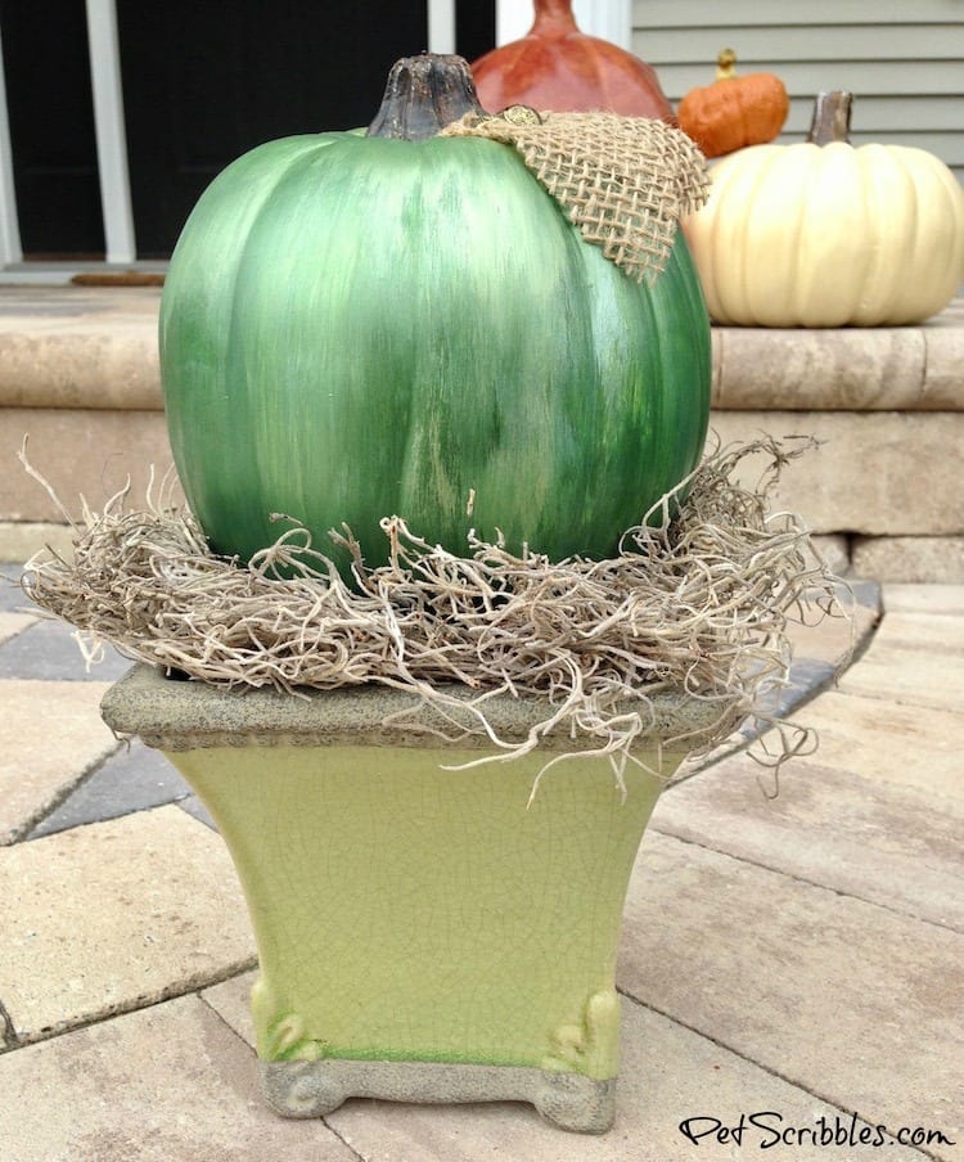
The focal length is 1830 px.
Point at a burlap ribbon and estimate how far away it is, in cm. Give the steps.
Location: (607, 175)
Edges: (471, 113), (681, 216)
Span in the image = sqrt((681 - 471)^2 + (216 - 113)^2) = 234 px
Physical span: about 9.1 cm
Distance from the camera = focal length * physical span / span in the image = 1830 * 9.1 / 234 = 71.2 cm
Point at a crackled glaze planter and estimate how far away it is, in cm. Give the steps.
Location: (415, 892)
Edges: (133, 671), (616, 1057)
Span in the image = sqrt((616 - 133)^2 + (1057 - 671)^2) = 618 px
Physical span: about 24.9 cm
Distance from the camera = focal length * physical span / span in the image = 1830 * 24.9 / 618 = 73.7 cm
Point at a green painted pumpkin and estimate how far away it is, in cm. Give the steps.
Location: (419, 351)
Edges: (165, 301), (705, 409)
Span in the image = sqrt((705 - 165)^2 + (409 - 301)^2) = 551 px
Physical span: about 20.7 cm
Distance from the camera = focal length * physical span / span in the image = 1830 * 20.7 / 551 = 68.7 cm
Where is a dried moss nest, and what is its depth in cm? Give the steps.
Location: (472, 611)
Edges: (28, 591), (845, 611)
Span in the image = sqrt((845 - 28)^2 + (611 - 591)^2) = 817 px
Physical span: about 30.6 cm
Distance from the camera = focal length * physical span / span in the image = 1830 * 30.6 / 817 = 68.5 cm
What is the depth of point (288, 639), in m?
0.672
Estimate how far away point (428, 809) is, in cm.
71.6
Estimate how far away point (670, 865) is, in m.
0.970
